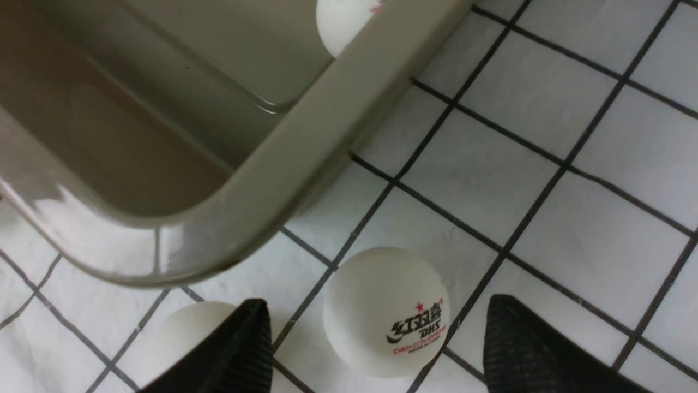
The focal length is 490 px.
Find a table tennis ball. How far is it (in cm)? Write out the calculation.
Position in the image: (386, 311)
Edges: (323, 312), (449, 312)
Apparent size = 449 - 323 = 126 px
Actual size: about 3.8 cm
Distance = focal length * actual size / apparent size = 490 * 3.8 / 126 = 14.8 cm
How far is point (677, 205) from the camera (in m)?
0.169
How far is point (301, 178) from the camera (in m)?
0.099
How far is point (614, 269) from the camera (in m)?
0.166
